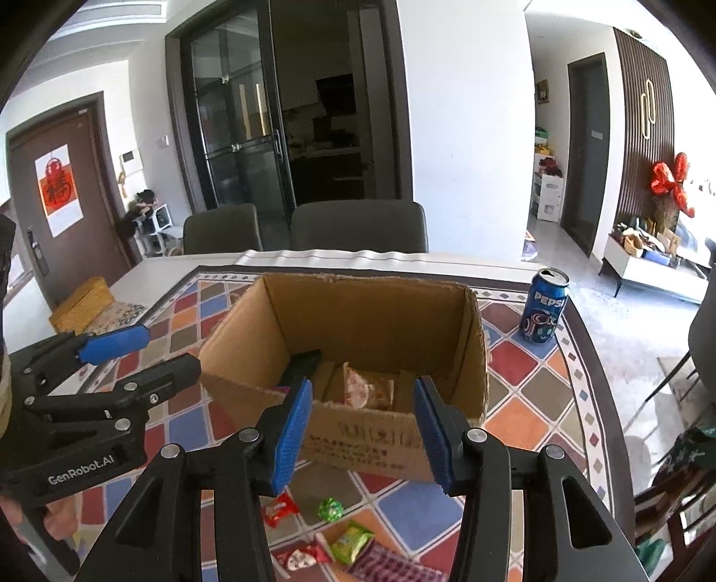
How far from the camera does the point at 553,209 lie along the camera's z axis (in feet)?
8.671

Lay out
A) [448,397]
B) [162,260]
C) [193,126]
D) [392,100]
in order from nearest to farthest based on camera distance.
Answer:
[448,397] < [162,260] < [392,100] < [193,126]

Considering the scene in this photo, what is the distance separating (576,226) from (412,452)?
3.473 m

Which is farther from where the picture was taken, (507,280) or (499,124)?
(499,124)

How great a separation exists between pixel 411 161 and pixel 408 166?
3.1cm

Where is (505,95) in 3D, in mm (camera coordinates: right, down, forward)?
(645, -953, 830)

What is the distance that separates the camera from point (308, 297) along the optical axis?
0.309 metres

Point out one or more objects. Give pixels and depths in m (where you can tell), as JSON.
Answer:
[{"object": "blue Pepsi can", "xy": [544, 309], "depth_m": 0.335}, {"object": "yellow box", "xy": [83, 300]}, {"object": "red candy", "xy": [280, 511], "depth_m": 0.214}, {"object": "green foil ball", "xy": [330, 508], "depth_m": 0.209}, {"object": "pale snack packet", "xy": [365, 390], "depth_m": 0.288}, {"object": "open cardboard box", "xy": [372, 314], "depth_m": 0.300}]

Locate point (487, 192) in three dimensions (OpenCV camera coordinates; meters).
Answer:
(0.612, -0.560, 1.157)

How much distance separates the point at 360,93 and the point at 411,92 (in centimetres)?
40.8

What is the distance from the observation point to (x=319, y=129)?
2108 millimetres

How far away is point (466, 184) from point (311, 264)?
943 mm

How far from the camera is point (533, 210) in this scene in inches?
114.70

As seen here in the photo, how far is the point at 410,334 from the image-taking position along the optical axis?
0.305 metres

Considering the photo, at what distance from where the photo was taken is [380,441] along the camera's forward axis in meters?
0.179

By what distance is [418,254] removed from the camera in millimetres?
644

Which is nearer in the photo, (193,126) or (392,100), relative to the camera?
(392,100)

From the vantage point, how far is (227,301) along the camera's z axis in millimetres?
557
